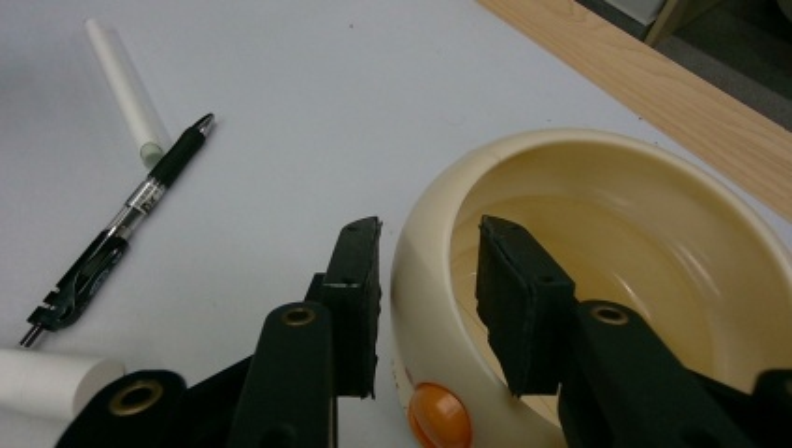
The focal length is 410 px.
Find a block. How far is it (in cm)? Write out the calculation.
Position in the image: (47, 379)
Opposite edges: (56, 418), (63, 353)
Span in the image = sqrt((63 - 56)^2 + (418 - 353)^2) = 65 px
Actual span ≈ 2.4 cm
Depth = focal length * actual span / span in the image = 410 * 2.4 / 65 = 15.1 cm
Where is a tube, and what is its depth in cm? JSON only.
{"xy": [126, 88], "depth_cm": 25.0}
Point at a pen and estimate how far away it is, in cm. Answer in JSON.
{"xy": [120, 228], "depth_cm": 20.3}
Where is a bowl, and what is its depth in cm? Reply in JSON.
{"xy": [654, 232], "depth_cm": 14.6}
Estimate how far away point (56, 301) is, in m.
0.182
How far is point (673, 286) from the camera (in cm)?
14.3
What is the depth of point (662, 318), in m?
0.148
